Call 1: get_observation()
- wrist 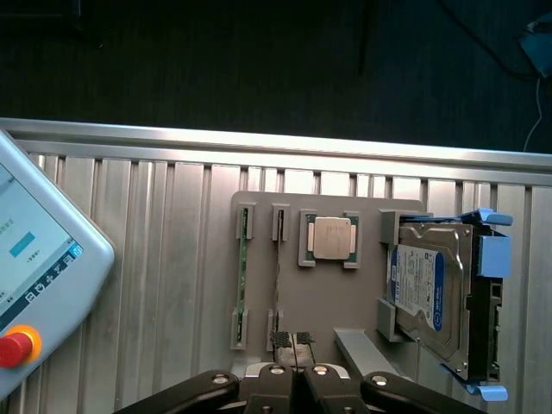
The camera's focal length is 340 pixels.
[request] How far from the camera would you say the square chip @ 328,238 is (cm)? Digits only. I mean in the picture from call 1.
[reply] 34.9
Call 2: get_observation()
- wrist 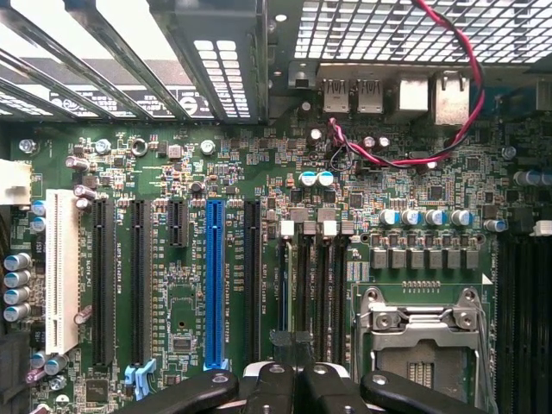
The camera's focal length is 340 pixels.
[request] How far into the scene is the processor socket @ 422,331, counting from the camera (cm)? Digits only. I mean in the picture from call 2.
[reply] 18.5
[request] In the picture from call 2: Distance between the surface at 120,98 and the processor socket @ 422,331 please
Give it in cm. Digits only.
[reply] 19.4
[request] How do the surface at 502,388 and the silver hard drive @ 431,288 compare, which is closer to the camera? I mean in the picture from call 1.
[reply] surface at 502,388
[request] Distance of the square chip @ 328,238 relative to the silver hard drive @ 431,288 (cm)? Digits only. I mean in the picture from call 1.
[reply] 11.4
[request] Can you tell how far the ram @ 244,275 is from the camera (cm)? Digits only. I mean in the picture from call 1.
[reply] 35.4
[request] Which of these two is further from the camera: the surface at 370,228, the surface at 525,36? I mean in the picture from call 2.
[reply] surface at 370,228
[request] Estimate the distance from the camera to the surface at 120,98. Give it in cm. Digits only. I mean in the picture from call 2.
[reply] 15.2
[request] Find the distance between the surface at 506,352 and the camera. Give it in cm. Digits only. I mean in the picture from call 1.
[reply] 37.5
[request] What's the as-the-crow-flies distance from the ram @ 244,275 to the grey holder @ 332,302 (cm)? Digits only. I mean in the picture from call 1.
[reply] 9.8
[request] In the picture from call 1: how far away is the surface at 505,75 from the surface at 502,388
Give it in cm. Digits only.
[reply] 144.0
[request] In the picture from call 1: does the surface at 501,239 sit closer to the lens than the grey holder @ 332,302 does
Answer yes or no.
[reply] Yes.
